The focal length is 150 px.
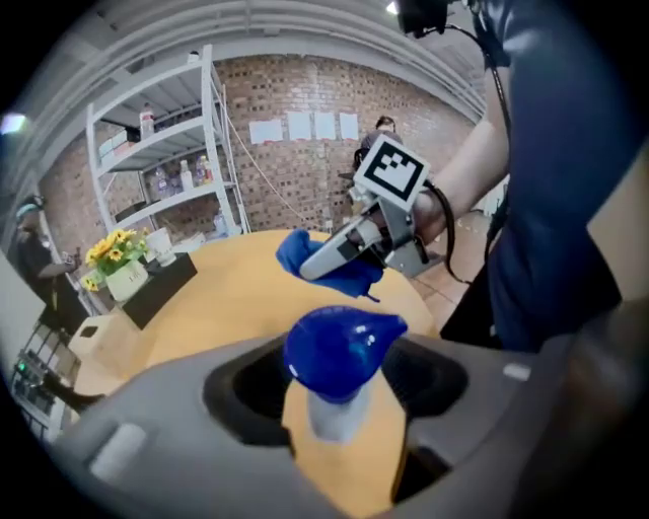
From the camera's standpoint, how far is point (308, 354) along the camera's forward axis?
64 mm

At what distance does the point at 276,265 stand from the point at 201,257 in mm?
373

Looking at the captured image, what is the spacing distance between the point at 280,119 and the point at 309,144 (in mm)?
378

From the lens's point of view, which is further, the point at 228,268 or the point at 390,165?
the point at 228,268

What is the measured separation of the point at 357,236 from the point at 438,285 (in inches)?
69.22

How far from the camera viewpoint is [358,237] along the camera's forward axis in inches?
6.36

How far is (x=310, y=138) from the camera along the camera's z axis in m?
1.287

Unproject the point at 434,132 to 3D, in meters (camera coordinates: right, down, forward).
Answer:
(1.637, -1.997, 1.735)

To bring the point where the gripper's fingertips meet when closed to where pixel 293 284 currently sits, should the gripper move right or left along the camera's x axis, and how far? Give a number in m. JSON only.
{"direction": "left", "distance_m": 0.094}

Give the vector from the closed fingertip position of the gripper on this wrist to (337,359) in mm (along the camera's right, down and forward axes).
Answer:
(-5, -6, -47)

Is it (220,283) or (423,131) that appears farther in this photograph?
(423,131)

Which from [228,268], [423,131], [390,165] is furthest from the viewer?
[423,131]

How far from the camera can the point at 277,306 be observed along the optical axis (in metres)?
0.282

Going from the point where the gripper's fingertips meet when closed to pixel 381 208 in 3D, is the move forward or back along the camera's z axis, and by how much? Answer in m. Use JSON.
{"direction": "forward", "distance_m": 0.030}

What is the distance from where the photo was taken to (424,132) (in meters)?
1.686

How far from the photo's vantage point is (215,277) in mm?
380

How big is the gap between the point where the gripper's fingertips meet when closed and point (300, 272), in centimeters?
9.2

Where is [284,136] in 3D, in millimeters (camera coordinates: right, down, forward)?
(-445, -1151, 1189)

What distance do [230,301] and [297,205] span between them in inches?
55.88

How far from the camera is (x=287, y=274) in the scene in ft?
1.223

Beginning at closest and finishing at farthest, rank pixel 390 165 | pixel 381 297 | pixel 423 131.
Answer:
pixel 390 165 → pixel 381 297 → pixel 423 131

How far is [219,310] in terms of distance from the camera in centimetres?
27.3

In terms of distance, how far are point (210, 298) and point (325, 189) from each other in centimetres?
155.6

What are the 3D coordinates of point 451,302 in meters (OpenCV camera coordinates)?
(1.179, 0.444, 1.240)

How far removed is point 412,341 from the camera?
0.212 feet

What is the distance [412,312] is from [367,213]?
20.0cm

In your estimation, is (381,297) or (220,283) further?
(220,283)
